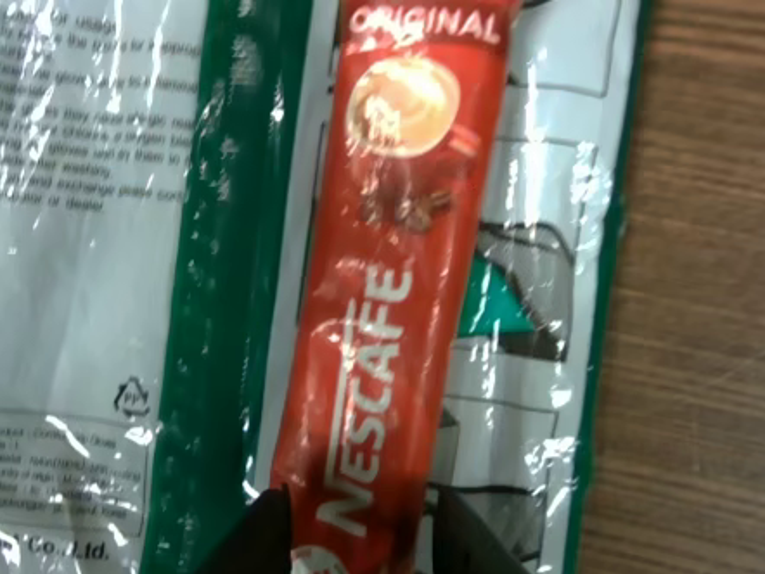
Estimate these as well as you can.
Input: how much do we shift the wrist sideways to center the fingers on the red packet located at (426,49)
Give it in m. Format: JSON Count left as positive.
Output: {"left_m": -0.011}
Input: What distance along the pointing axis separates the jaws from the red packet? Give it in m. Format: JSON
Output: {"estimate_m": 0.028}
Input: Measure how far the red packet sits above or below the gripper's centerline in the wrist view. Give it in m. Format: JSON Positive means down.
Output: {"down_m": -0.072}
